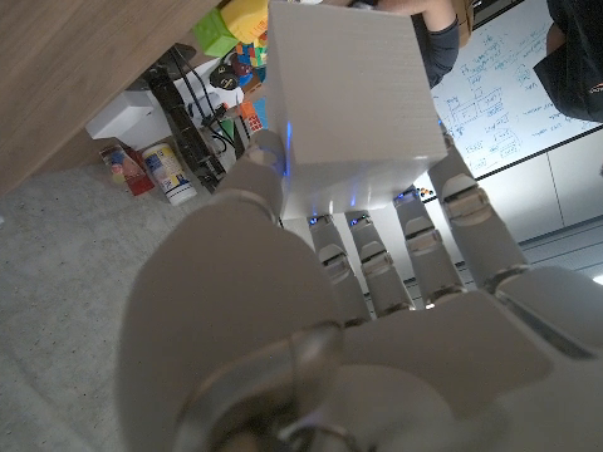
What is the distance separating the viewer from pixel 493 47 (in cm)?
153.0

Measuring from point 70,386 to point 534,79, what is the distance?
2364 mm

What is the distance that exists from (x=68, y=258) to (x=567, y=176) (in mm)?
2745

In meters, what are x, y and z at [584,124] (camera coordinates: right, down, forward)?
(1.688, -0.556, 1.491)

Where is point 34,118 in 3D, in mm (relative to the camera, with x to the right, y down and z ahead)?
(-449, -166, 544)

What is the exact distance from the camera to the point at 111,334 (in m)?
0.876

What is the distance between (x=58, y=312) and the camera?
0.802 meters

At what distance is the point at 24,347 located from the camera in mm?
725

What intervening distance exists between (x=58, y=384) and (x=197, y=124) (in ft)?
2.456

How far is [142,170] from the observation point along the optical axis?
1.093m

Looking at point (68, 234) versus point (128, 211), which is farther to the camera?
point (128, 211)

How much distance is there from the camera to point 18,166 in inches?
26.58

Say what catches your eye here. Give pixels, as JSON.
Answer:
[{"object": "white cube", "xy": [346, 93]}]

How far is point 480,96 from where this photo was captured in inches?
63.70

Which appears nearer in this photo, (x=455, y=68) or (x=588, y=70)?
(x=588, y=70)

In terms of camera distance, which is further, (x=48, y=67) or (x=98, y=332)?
(x=98, y=332)

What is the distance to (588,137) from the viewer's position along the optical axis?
167.5cm

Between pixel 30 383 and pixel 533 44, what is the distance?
2424mm
